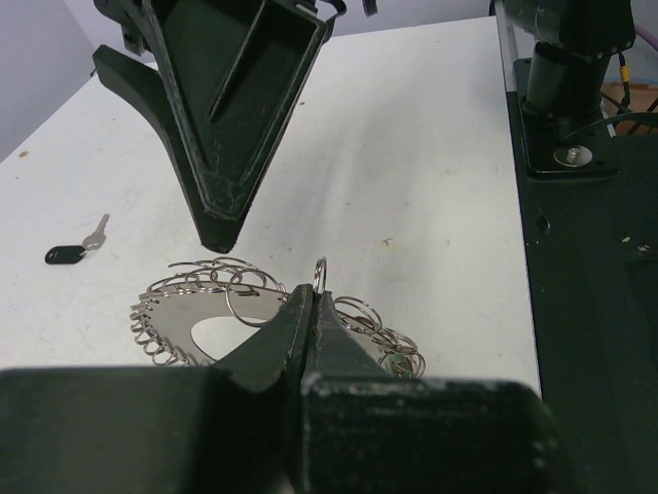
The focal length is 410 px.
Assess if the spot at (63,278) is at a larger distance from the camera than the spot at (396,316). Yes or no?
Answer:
yes
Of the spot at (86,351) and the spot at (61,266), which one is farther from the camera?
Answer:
the spot at (61,266)
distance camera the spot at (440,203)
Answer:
0.356 m
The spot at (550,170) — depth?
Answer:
0.345 m
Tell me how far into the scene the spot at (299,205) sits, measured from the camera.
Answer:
0.394 m
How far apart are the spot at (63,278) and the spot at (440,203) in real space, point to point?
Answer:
0.373 m
